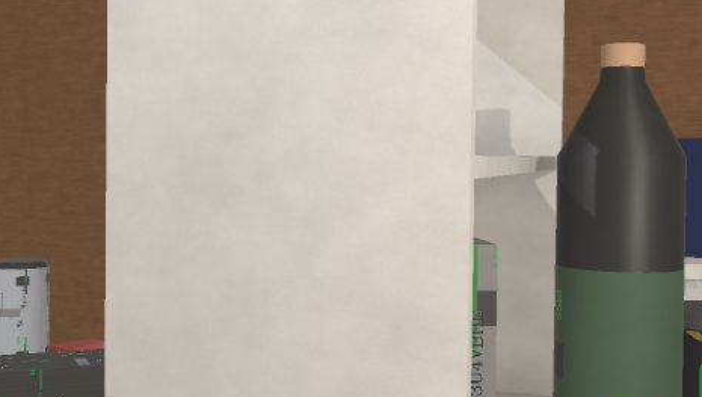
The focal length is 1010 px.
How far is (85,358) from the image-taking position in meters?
0.755

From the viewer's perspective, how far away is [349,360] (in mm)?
511

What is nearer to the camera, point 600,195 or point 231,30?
point 231,30

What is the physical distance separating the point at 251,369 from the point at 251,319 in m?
0.026

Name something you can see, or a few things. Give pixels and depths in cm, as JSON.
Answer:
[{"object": "bottle", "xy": [619, 293], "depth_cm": 68.5}]

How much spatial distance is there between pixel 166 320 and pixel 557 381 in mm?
311

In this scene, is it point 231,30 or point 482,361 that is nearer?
point 231,30

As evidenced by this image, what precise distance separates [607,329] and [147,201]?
330 millimetres

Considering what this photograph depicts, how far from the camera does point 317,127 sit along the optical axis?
0.511 m

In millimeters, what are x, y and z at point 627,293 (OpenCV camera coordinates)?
(184, 63, 684)

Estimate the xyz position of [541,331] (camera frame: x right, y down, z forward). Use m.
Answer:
(0.174, 0.122, 0.938)

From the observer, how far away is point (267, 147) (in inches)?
20.43

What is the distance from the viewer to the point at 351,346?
1.674ft

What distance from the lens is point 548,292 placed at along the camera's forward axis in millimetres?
934

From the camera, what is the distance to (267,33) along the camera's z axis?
0.517 metres

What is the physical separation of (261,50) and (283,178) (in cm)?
6.7

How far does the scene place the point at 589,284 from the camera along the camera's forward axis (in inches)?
27.30
